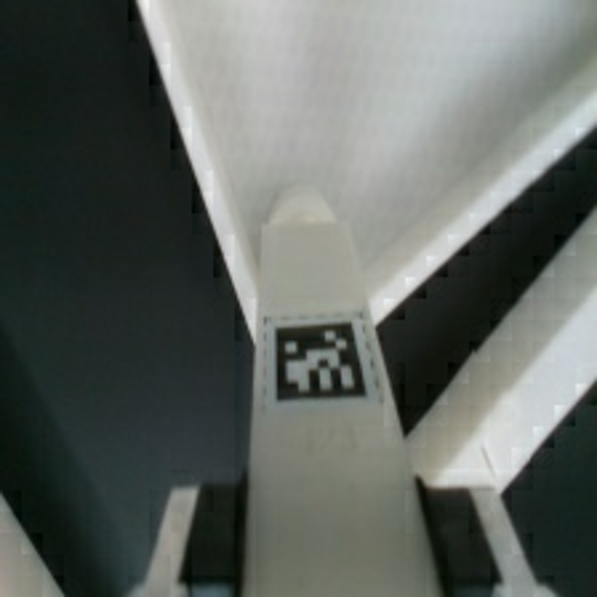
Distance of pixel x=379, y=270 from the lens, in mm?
That's 187 mm.

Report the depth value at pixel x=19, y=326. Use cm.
About 18.9 cm from the camera.

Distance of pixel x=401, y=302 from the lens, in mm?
Depth: 194 mm.

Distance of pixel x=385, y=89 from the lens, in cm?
Roughly 17.9 cm.

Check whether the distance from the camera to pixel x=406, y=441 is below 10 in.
yes

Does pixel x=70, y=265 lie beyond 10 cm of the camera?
yes

